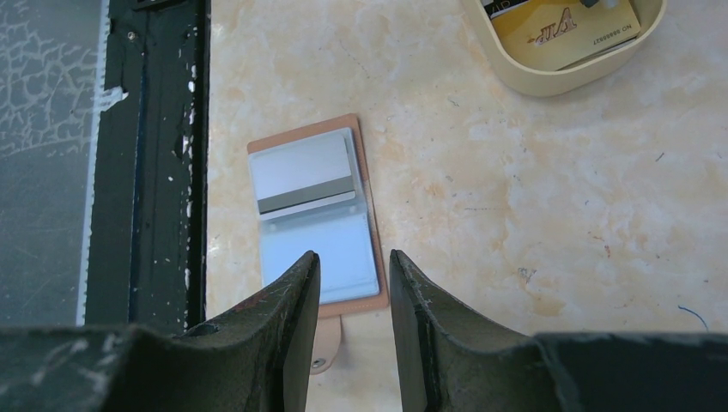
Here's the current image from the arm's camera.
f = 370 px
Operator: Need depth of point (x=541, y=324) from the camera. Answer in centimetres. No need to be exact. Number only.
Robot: 25
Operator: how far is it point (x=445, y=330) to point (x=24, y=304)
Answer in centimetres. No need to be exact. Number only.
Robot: 48
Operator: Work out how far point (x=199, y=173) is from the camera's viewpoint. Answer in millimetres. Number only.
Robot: 351
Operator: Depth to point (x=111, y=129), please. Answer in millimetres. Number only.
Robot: 383
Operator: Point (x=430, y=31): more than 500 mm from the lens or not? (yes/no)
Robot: no
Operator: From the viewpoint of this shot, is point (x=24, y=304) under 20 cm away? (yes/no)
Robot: no
